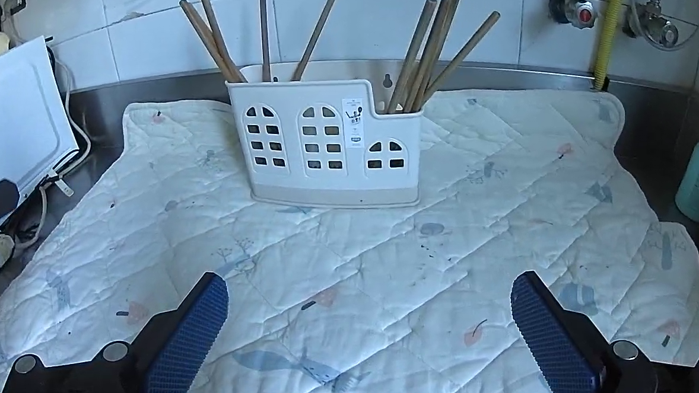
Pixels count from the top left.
Question: Find the distance between the white slotted plastic utensil caddy and the camera. No need to be exact. Answer in a sentence.
Answer: The white slotted plastic utensil caddy sits about 14 inches away.

Question: Can you estimate how wide the white slotted plastic utensil caddy actually is? No need to be exact. Tell me briefly.
Answer: 7 inches, roughly.

